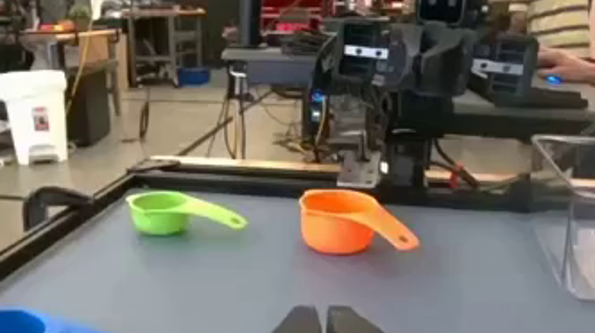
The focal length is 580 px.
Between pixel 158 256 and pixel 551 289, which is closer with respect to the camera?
pixel 551 289

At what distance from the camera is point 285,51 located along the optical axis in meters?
1.23

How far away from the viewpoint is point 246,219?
0.68 meters

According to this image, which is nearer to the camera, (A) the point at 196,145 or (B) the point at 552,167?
(B) the point at 552,167

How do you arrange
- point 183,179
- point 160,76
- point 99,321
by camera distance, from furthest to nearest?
point 160,76, point 183,179, point 99,321

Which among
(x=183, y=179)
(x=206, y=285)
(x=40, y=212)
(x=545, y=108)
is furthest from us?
(x=545, y=108)

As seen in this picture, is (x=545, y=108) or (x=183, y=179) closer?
(x=183, y=179)

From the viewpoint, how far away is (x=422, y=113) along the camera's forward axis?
0.71 metres

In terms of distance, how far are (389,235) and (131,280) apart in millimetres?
251

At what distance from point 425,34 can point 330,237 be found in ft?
0.69

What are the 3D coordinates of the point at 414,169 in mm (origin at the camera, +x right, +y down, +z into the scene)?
(147, 5, 745)

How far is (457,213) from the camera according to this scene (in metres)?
0.71

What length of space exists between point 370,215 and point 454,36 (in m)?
0.18

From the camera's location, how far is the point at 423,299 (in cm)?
49.6

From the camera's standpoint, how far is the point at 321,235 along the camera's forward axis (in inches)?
23.15

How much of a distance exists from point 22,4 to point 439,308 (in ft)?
15.62

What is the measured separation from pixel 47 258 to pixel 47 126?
369.9 cm

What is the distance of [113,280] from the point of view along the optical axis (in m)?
0.52

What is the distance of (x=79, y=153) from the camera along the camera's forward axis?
4.27 meters

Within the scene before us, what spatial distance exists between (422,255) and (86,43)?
180.39 inches

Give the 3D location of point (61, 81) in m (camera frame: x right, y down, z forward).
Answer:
(-1.585, -0.568, 3.895)

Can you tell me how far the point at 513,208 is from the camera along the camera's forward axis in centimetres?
72.1

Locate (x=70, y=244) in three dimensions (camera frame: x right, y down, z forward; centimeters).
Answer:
(-24.1, 8.3, 60.0)
